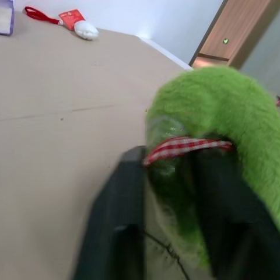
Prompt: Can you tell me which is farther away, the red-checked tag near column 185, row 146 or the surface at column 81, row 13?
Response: surface at column 81, row 13

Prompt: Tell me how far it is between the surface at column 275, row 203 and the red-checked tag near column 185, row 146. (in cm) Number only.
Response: 3.8

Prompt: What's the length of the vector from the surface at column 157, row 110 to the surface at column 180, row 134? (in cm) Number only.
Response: 1.4

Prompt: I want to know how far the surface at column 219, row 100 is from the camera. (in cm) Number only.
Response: 8.8

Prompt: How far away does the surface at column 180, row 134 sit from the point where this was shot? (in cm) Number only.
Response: 8.7

